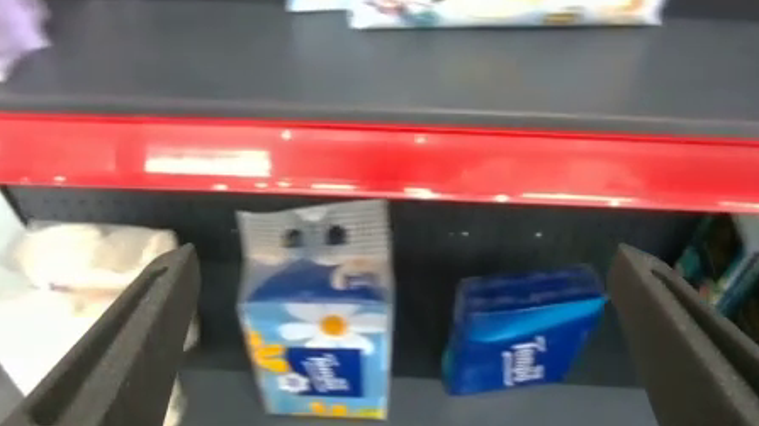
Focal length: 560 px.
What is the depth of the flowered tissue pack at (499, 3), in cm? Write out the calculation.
Actual size: about 20.2 cm
Edge pixels: (350, 3), (663, 3)
Size in pixels = 663 - 350 = 313 px
Depth = focal length * actual size / size in pixels = 560 * 20.2 / 313 = 36.1 cm
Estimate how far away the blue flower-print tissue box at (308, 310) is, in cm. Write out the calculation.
Actual size: about 13.5 cm
Edge pixels: (240, 311), (391, 309)
Size in pixels = sqrt((391 - 240)^2 + (311 - 309)^2) = 151 px
Depth = focal length * actual size / size in pixels = 560 * 13.5 / 151 = 50.1 cm
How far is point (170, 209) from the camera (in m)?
0.733
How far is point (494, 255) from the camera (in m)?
0.778
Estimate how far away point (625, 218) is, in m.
0.735
